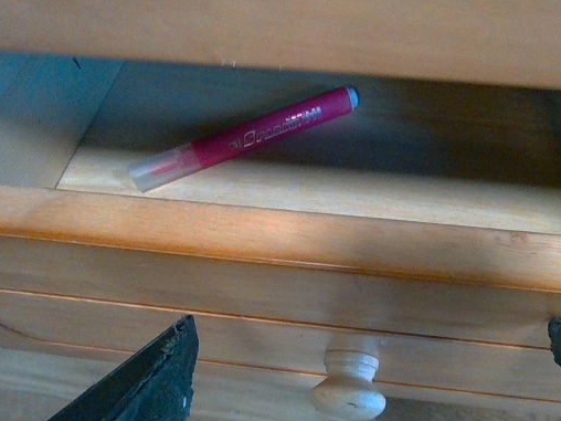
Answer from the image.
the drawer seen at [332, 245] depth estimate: 0.089 m.
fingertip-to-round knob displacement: Left: 0.003 m, then down: 0.033 m, then forward: 0.012 m.
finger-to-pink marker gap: 0.159 m.
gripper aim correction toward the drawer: Left: 0.008 m, then up: 0.022 m.
